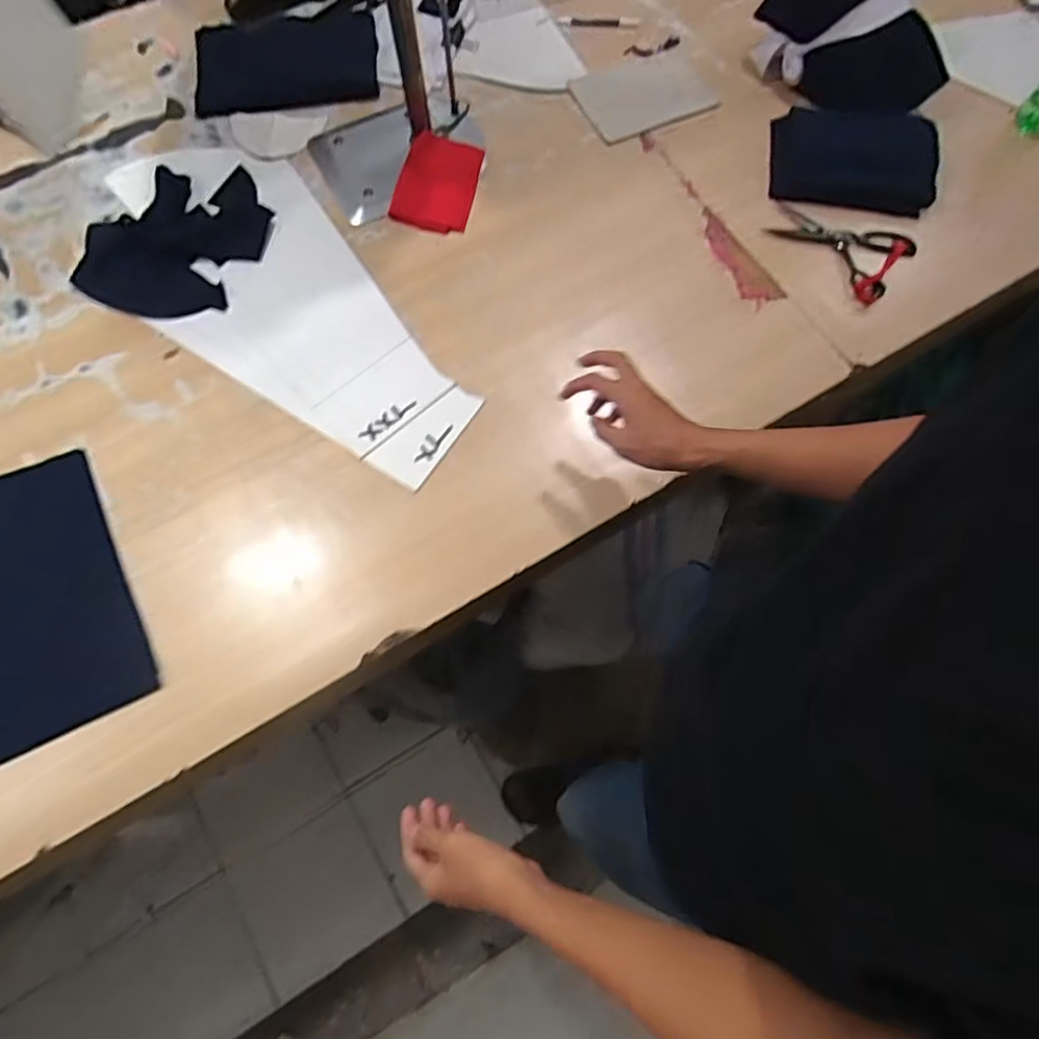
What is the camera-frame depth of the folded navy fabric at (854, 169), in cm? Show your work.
Edge pixels: (769, 149), (938, 169)
Physical size across the line of sight: about 27.8 cm
Size in the image = sqrt((938 - 769)^2 + (169 - 149)^2) = 170 px
Focal length: about 620 px
Distance = focal length * physical size / size in the image = 620 * 27.8 / 170 = 101.4 cm
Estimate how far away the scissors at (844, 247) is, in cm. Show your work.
Edge pixels: (777, 204), (886, 288)
Physical size across the line of sight: about 21.3 cm
Size in the image = sqrt((886 - 777)^2 + (288 - 204)^2) = 138 px
Distance = focal length * physical size / size in the image = 620 * 21.3 / 138 = 95.7 cm
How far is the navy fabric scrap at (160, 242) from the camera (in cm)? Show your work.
Edge pixels: (84, 242), (268, 242)
Physical size across the line of sight: about 27.1 cm
Size in the image = 268 - 84 = 184 px
Distance = focal length * physical size / size in the image = 620 * 27.1 / 184 = 91.3 cm
